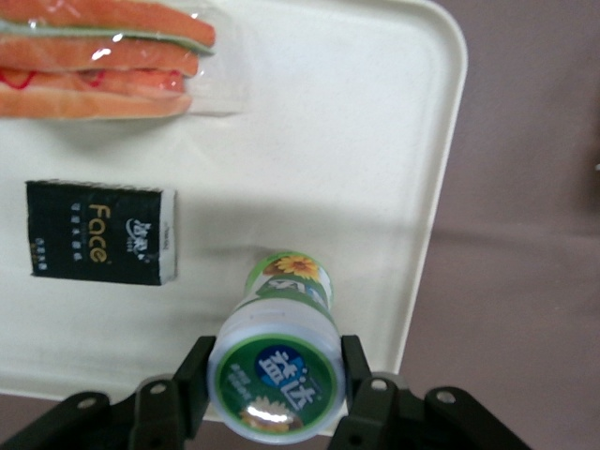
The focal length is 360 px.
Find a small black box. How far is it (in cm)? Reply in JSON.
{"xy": [92, 232], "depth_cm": 19.0}
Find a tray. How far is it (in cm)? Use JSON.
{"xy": [328, 169], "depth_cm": 21.4}
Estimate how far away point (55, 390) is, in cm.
24.0
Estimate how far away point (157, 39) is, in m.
0.16
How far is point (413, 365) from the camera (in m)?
0.24
